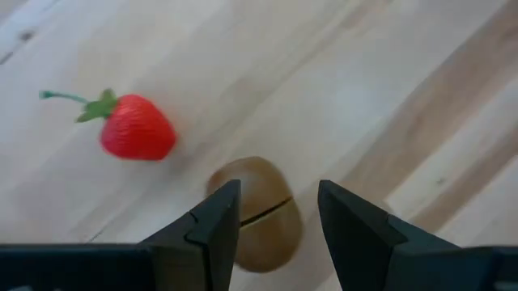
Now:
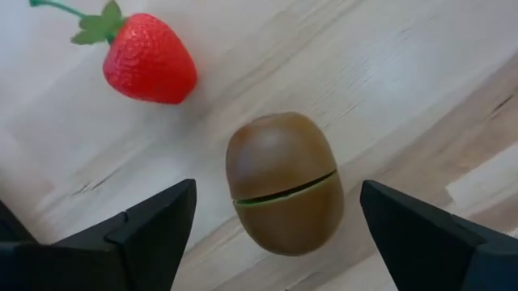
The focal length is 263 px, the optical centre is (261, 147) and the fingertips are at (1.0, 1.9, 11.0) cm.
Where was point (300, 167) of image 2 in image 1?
[264, 196]
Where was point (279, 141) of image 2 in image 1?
[247, 179]
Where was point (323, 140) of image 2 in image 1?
[280, 174]
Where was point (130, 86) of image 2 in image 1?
[123, 150]
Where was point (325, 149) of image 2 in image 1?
[281, 181]
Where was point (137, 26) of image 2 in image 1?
[128, 105]
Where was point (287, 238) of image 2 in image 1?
[261, 256]
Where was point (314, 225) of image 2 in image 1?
[279, 243]
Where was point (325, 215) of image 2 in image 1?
[286, 234]
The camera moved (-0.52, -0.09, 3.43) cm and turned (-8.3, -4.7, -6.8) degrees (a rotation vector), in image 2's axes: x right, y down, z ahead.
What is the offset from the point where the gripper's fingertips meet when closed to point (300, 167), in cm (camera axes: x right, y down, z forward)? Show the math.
In image 1: (264, 196)
Lens distortion: small
Corrected for the turn = (264, 196) rotated by (8.3, 4.7, 6.8) degrees = (282, 159)
Parallax in x = 282 - 300 = -18 px
Pixels from centre = 282 - 261 = 21 px
Depth = (focal length * move right - pixels from centre * move ahead) / parallax = (263 * (-0.52) - 21 * 3.43) / (-18) = (-136.76 - 72.03) / (-18) = -208.79 / (-18) = 11.6 cm
Right of the camera = (x - centre x) * depth / focal length = (300 - 261) * 11.6 / 263 = 1.7 cm
Down from the camera = (y - centre y) * depth / focal length = (167 - 147) * 11.6 / 263 = 0.9 cm
From the fingertips = (right, down, depth) - fingertips = (1.7, 0.9, 11.6) - (1.0, 1.9, 11.0) = (0.7, -1.0, 0.6) cm
If I closed now, would that point be between the fingertips? maybe
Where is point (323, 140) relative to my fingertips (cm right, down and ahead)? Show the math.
In image 1: (280, 174)
Lens distortion: small
Corrected for the turn = (280, 174) rotated by (8.3, 4.7, 6.8) degrees = (301, 139)
Parallax in x = 301 - 323 = -22 px
Pixels from centre = 301 - 261 = 40 px
Depth = (focal length * move right - pixels from centre * move ahead) / parallax = (263 * (-0.52) - 40 * 3.43) / (-22) = (-136.76 - 137.2) / (-22) = -273.96 / (-22) = 12.5 cm
Right of the camera = (x - centre x) * depth / focal length = (323 - 261) * 12.5 / 263 = 2.9 cm
Down from the camera = (y - centre y) * depth / focal length = (140 - 147) * 12.5 / 263 = -0.3 cm
From the fingertips = (right, down, depth) - fingertips = (2.9, -0.3, 12.5) - (1.0, 1.9, 11.0) = (1.9, -2.2, 1.5) cm
If I closed now, would that point be between the fingertips? no
